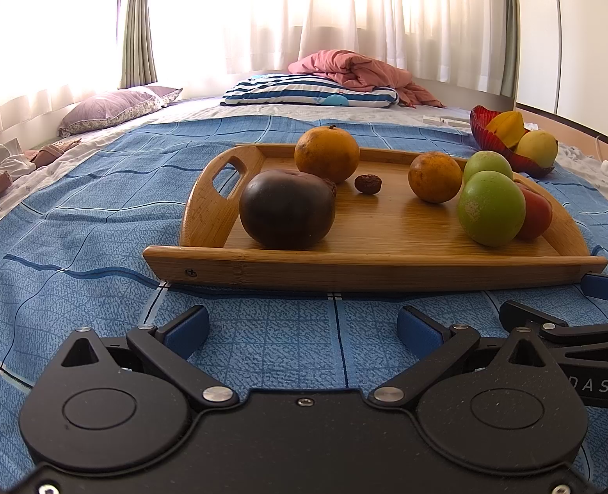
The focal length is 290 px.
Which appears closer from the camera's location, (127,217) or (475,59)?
(127,217)

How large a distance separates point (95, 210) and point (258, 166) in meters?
0.20

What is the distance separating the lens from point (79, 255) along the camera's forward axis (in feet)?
0.63

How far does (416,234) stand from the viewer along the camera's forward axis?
8.62 inches

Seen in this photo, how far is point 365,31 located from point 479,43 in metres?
0.74

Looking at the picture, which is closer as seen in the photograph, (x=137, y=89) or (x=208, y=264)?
(x=208, y=264)

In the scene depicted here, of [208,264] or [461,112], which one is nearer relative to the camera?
[208,264]

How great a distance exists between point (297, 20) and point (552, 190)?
1.52m

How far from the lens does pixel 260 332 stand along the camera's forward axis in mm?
142

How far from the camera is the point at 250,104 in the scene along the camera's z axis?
1022 millimetres

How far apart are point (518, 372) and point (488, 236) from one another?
158mm

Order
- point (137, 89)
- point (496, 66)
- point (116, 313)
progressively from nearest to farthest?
point (116, 313), point (137, 89), point (496, 66)

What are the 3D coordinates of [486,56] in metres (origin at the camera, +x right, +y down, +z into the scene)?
(1.128, -1.168, 1.241)

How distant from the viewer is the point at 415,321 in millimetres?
116

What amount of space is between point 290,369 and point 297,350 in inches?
0.45

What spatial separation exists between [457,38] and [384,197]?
5.702ft

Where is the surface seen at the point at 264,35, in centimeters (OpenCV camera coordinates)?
(-22.3, -116.3, 128.8)

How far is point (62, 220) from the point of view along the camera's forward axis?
23.9 centimetres

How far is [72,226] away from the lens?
23.0 centimetres

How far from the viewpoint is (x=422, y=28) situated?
1217mm

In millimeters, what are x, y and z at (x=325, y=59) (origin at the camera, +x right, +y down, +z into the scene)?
(85, -751, 996)

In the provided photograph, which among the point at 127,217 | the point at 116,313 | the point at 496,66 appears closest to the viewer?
the point at 116,313

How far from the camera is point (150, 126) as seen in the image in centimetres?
56.4
